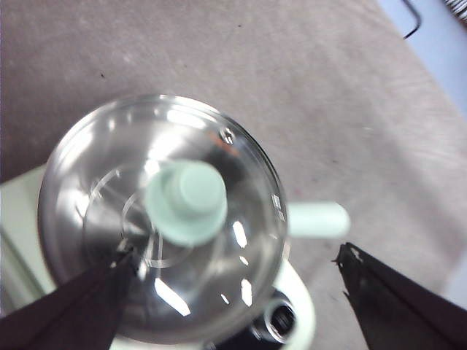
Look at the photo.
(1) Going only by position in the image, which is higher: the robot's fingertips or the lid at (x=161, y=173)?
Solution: The lid at (x=161, y=173)
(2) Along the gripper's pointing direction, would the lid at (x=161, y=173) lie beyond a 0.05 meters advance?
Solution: Yes
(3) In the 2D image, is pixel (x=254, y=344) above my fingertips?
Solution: No
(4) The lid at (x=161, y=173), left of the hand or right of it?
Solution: Left
